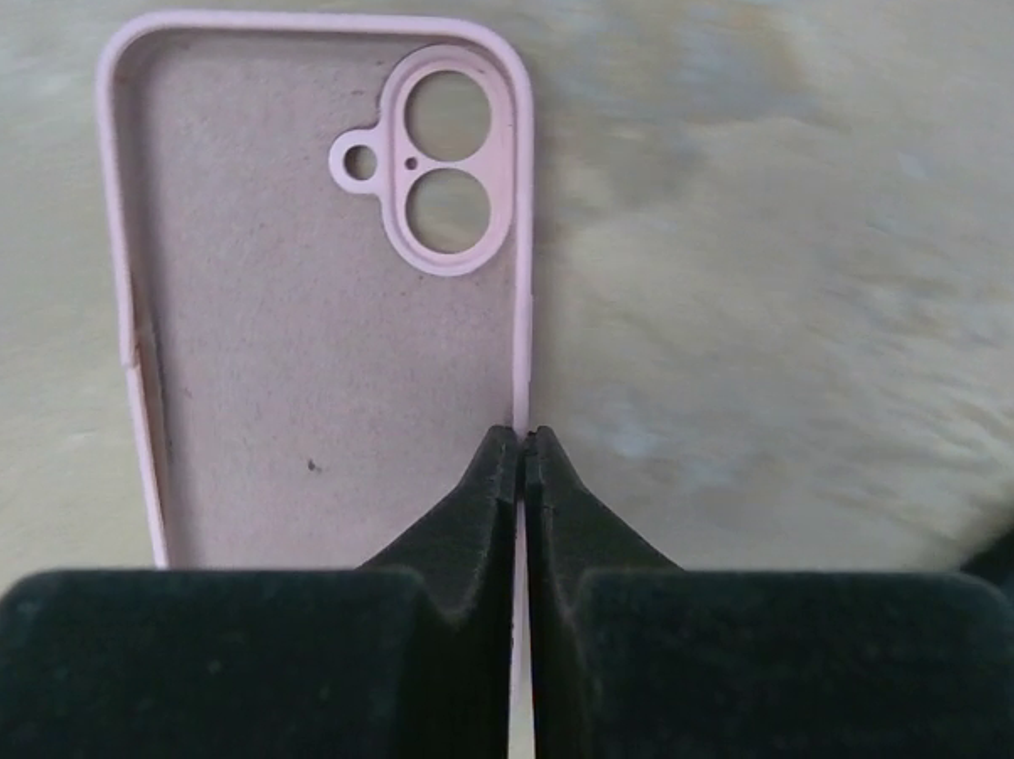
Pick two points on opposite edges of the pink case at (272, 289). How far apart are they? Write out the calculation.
True size ≈ 8.0 cm
Edge pixels: (117, 289), (529, 289)
Apparent size = 529 − 117 = 412 px
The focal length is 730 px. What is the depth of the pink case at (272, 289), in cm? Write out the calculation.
Depth = focal length × true size / apparent size = 730 × 8.0 / 412 = 14.2 cm
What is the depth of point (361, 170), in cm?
14.0
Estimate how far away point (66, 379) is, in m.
0.146
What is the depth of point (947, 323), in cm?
16.5
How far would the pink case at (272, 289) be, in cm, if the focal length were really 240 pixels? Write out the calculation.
Depth = focal length × true size / apparent size = 240 × 8.0 / 412 = 4.7 cm
